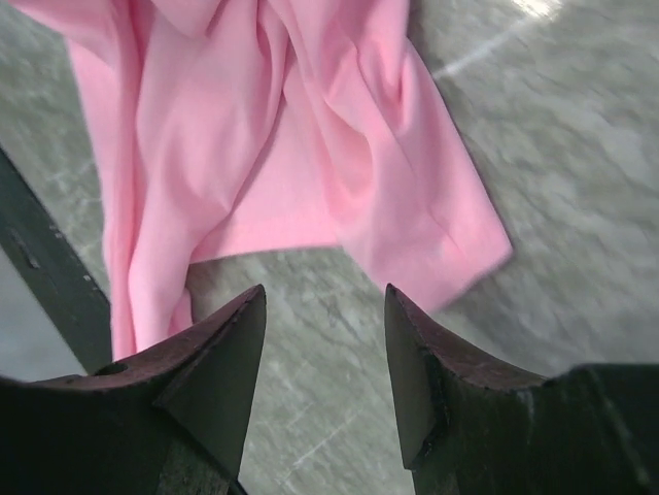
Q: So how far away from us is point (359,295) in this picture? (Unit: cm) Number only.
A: 21.4
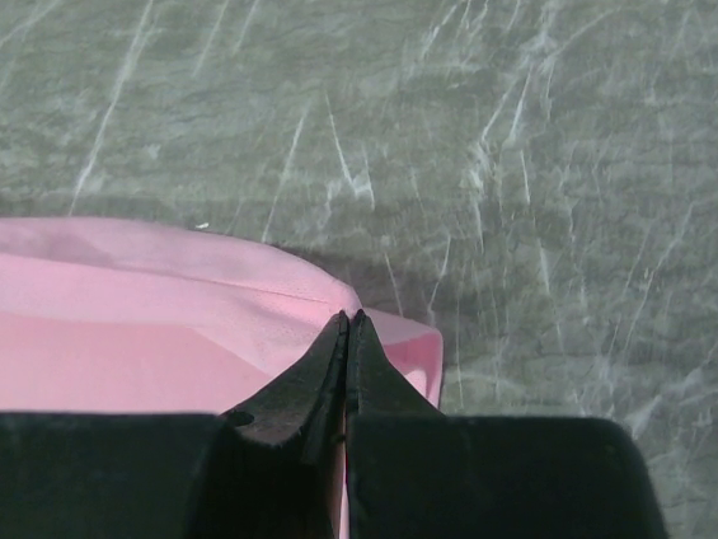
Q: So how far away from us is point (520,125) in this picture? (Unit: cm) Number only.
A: 24.3
